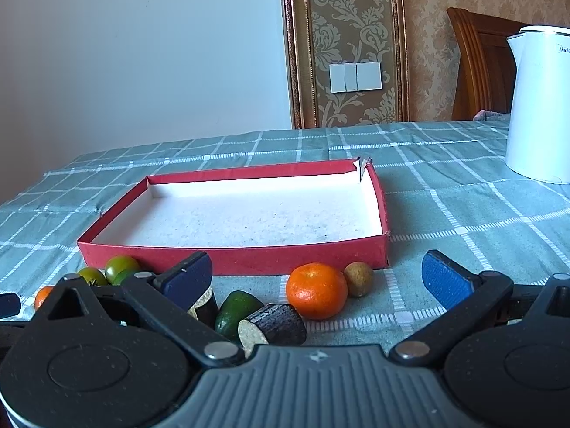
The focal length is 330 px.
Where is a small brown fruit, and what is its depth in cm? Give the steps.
Position in the image: (358, 278)
Edges: (355, 261), (364, 296)
Apparent size = sqrt((364 - 355)^2 + (296 - 261)^2) = 36 px
Actual size ≈ 2.8 cm
Distance from the camera = focal length * actual size / apparent size = 330 * 2.8 / 36 = 25.7 cm
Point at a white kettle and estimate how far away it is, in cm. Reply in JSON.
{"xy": [557, 107], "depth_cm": 37.0}
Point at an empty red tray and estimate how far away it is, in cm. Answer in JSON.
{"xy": [277, 258], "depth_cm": 26.2}
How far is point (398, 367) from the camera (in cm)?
5.1
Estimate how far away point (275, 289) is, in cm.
25.7
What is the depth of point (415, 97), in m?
1.129
